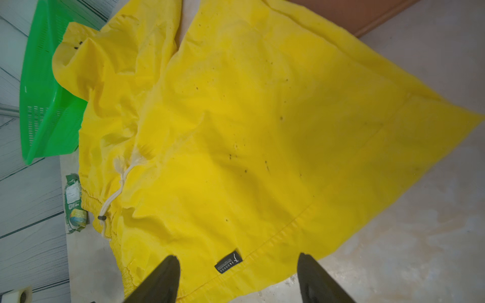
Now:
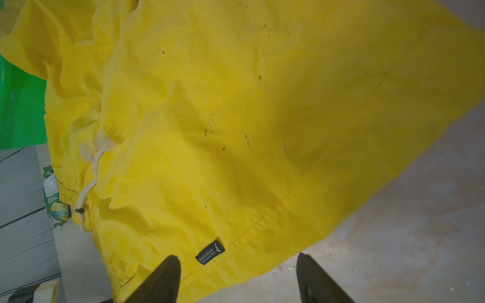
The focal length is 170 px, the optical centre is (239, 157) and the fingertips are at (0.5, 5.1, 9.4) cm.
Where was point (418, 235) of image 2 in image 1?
[410, 253]
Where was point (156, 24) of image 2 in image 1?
[194, 66]
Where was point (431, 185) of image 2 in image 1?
[418, 212]
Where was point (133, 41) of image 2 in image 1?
[172, 77]
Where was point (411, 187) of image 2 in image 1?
[403, 213]
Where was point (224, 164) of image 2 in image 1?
[246, 184]
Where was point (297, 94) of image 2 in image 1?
[311, 132]
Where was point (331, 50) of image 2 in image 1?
[339, 102]
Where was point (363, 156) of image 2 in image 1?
[365, 185]
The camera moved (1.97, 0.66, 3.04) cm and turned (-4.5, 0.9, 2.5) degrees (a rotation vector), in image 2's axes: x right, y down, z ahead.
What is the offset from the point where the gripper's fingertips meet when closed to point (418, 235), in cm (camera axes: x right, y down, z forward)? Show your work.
Match in image 1: (410, 253)
Lens distortion: small
Without the rotation = (410, 253) rotated by (4.5, -0.9, -2.5) degrees = (402, 228)
Shift in x = 402 - 418 = -16 px
Pixels from centre = 402 - 239 = 163 px
Depth = (focal length × move right - pixels from centre × move ahead) / shift = (170 × 1.97 - 163 × 3.04) / (-16) = (334.9 - 495.52) / (-16) = -160.62 / (-16) = 10.0 cm
Right of the camera ≈ 10.6 cm
Down from the camera ≈ 4.4 cm
Offset = (right, down, depth) - fingertips = (10.6, 4.4, 10.0) - (0.5, 5.1, 9.4) = (10.1, -0.7, 0.6) cm
Between the fingers? no
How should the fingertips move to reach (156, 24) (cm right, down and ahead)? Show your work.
Match in image 1: (194, 66)
Lens distortion: small
Without the rotation = (194, 66) rotated by (4.5, -0.9, -2.5) degrees = (185, 50)
Shift in x = 185 - 156 = 29 px
Pixels from centre = 185 - 239 = -54 px
Depth = (focal length × move right - pixels from centre × move ahead) / shift = (170 × 1.97 - (-54) × 3.04) / 29 = (334.9 - (-164.16)) / 29 = 499.06 / 29 = 17.2 cm
Right of the camera ≈ -8.4 cm
Down from the camera ≈ -12.6 cm
Offset = (right, down, depth) - fingertips = (-8.4, -12.6, 17.2) - (0.5, 5.1, 9.4) = (-8.9, -17.7, 7.8) cm
Between the fingers? no
